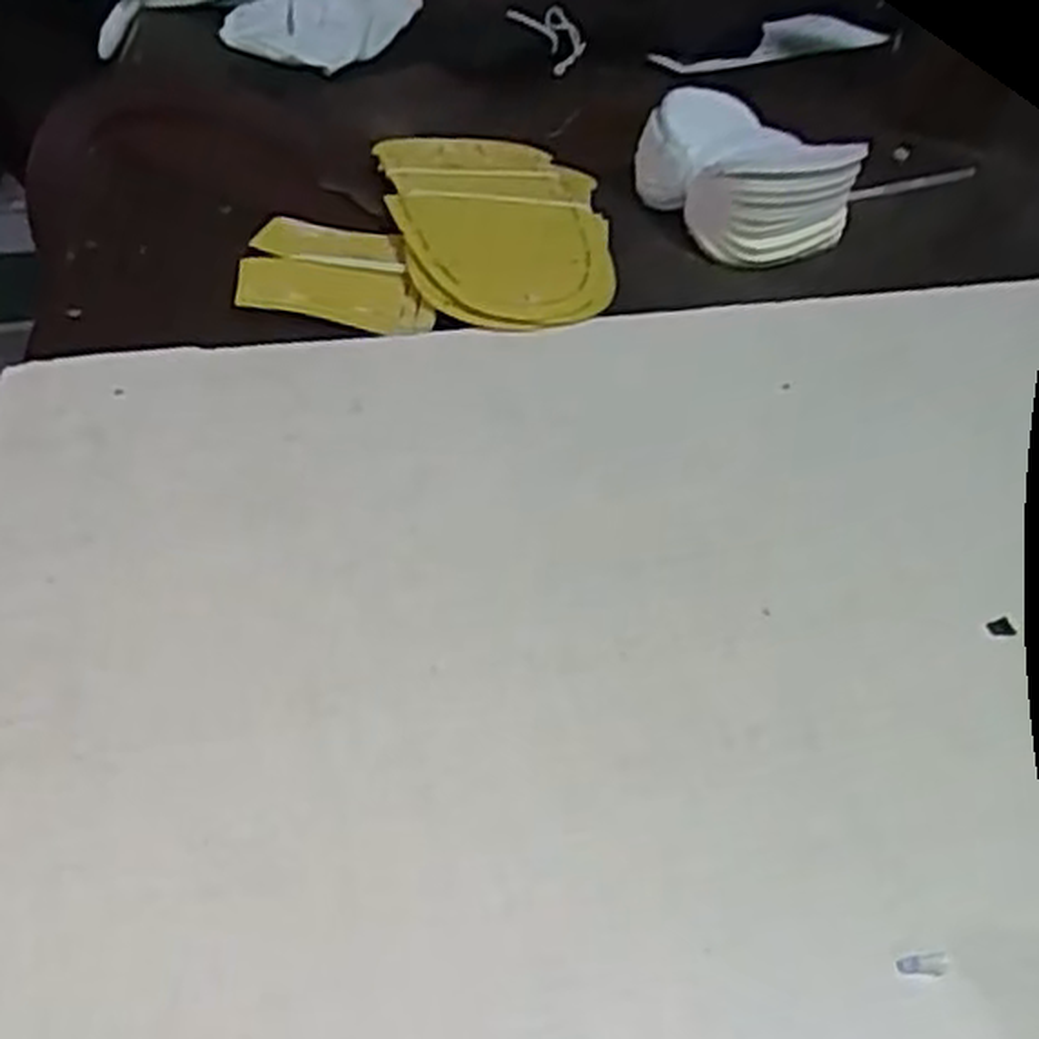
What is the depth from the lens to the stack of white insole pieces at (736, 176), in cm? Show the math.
Edges: (636, 146), (847, 223)
Physical size across the line of sight ≈ 11.5 cm
Apparent size = √((847 − 636)² + (223 − 146)²) = 225 px
Focal length ≈ 1100 px
Distance = focal length × physical size / apparent size = 1100 × 11.5 / 225 = 56.2 cm
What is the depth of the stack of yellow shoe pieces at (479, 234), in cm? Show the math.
Edges: (394, 224), (609, 224)
Physical size across the line of sight ≈ 10.2 cm
Apparent size = 609 − 394 = 215 px
Distance = focal length × physical size / apparent size = 1100 × 10.2 / 215 = 52.2 cm
